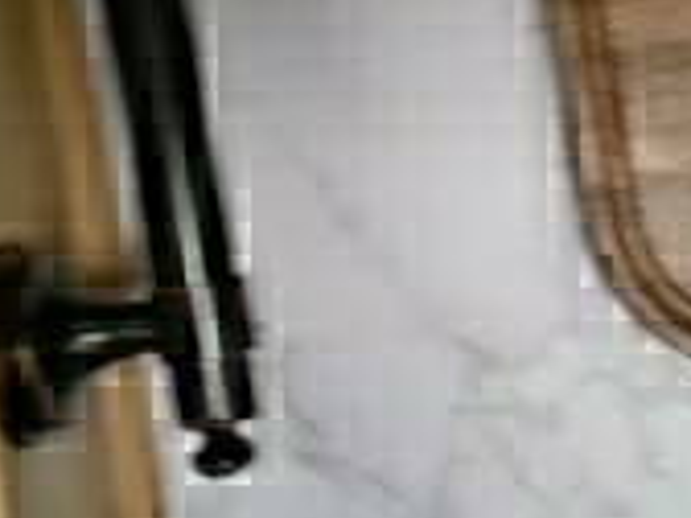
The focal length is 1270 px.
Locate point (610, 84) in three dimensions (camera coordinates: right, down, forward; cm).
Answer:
(8.0, -5.3, 37.6)

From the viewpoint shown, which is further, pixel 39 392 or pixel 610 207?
pixel 610 207

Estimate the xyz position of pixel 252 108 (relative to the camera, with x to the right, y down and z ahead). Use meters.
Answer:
(-0.029, -0.048, 0.402)

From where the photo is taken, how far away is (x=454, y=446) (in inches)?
16.01

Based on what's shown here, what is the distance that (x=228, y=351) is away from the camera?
318mm

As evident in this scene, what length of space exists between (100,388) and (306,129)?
101 millimetres

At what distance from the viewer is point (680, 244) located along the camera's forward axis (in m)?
0.378

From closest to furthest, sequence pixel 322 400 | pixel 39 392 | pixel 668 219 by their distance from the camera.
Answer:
pixel 39 392, pixel 668 219, pixel 322 400

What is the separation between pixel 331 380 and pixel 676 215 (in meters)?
0.120

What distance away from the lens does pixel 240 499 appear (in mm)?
415

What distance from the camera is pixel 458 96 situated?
0.394 metres

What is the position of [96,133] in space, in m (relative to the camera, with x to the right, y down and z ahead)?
(-0.078, -0.039, 0.401)

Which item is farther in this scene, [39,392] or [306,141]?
[306,141]

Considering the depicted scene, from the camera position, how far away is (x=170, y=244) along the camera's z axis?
31.5cm

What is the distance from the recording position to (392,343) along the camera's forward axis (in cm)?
40.5

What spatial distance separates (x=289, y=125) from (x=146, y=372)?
0.299 feet

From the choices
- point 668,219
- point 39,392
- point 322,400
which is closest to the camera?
point 39,392

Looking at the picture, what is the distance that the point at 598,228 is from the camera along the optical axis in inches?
14.90

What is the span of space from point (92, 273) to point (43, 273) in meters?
0.067

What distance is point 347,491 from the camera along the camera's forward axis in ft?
1.350

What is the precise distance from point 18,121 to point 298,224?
94 millimetres

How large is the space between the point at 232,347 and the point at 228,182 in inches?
3.90
